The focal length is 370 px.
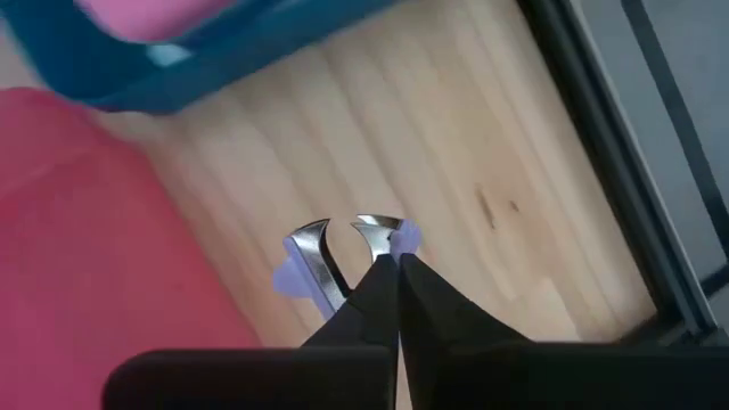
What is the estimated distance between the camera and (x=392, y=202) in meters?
0.232

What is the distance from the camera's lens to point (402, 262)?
0.098 metres

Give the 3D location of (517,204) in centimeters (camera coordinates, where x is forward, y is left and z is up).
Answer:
(24.6, -10.4, 0.2)

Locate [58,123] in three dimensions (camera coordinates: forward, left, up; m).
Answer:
(0.199, 0.165, 0.046)

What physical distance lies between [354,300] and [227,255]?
16.3 centimetres

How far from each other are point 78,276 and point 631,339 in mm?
359

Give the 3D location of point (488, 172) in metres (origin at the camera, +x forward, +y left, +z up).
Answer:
(0.242, -0.083, 0.023)

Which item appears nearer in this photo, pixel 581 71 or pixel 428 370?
pixel 428 370

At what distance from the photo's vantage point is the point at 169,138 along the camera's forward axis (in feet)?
0.686

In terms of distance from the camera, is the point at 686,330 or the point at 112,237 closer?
the point at 112,237

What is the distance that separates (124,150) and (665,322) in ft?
1.218

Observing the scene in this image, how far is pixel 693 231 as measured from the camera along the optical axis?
0.285 m

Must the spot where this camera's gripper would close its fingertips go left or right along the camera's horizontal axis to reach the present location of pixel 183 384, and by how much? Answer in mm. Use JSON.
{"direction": "left", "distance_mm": 28}

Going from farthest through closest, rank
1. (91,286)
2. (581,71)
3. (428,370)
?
(581,71) → (91,286) → (428,370)

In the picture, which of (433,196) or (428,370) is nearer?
(428,370)

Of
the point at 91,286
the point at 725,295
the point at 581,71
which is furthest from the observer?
the point at 725,295

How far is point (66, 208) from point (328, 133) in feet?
0.495

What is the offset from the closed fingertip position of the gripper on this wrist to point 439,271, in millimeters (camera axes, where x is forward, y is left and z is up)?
(130, -40, -23)

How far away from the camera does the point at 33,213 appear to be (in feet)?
0.651

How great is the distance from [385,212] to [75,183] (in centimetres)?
17.6

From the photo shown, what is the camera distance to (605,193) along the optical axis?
25.6 cm

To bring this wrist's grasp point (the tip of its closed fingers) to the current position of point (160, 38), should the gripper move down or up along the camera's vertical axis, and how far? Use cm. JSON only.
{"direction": "up", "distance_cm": 8.3}

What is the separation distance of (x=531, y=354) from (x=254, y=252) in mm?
199

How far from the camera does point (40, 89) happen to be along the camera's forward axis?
0.647ft

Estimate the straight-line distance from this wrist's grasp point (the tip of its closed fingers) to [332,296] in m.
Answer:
0.027

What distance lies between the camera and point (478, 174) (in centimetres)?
24.1

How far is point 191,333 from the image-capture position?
214 millimetres
